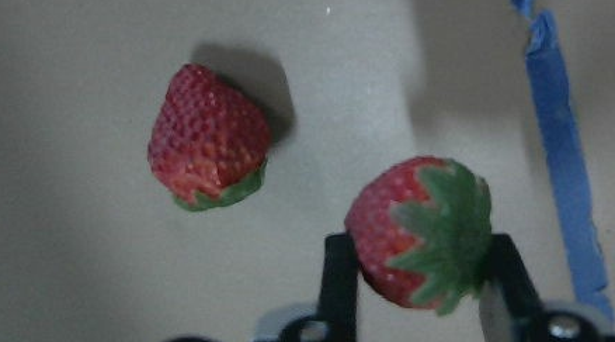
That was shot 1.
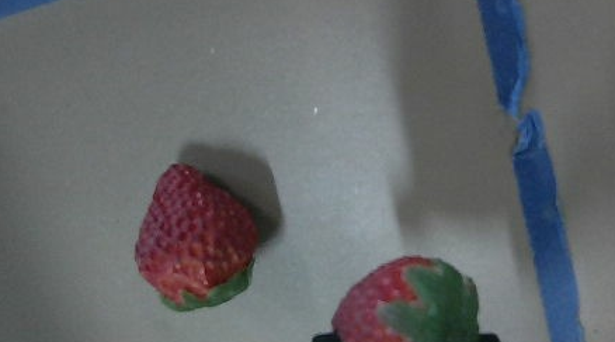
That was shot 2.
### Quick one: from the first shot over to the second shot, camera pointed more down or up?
up

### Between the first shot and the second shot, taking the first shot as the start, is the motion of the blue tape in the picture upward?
no

